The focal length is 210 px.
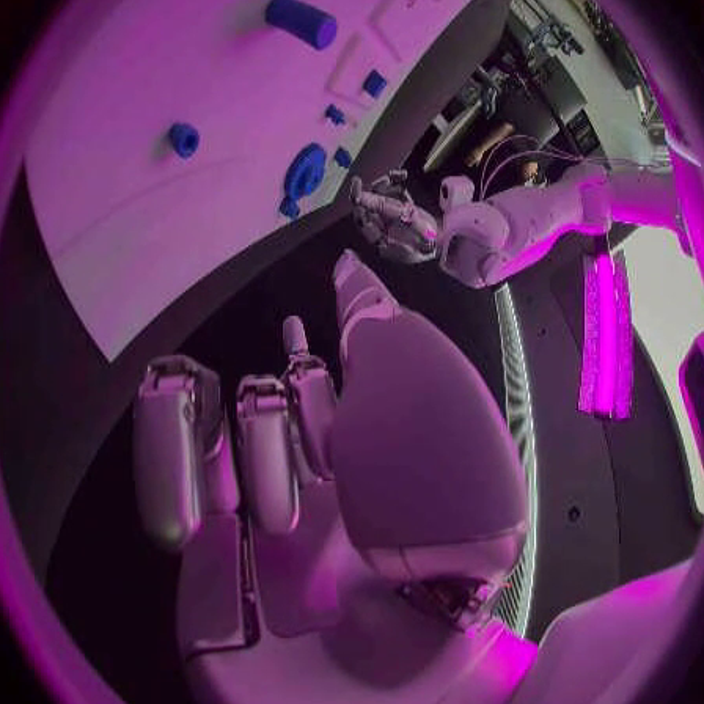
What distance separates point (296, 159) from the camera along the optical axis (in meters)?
0.19

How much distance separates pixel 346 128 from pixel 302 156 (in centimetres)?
8.2

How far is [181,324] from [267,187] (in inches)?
6.67

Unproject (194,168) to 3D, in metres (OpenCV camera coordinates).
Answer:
(-0.101, -0.094, 0.093)

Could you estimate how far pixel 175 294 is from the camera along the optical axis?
0.520 feet

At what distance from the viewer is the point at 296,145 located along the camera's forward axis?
0.17m

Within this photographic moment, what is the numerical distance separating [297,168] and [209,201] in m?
0.10

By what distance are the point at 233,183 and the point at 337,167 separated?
20.5 cm

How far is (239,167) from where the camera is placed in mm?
132

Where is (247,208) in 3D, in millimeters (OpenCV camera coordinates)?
(-106, -117, 181)

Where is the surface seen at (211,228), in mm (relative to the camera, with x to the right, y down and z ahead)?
(-126, -88, 153)

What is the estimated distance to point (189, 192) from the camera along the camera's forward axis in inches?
4.08

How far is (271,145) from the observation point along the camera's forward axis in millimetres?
142

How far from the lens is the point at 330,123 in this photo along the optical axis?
0.601 feet

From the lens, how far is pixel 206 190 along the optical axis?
11.8 cm

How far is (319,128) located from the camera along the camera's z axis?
0.579 ft
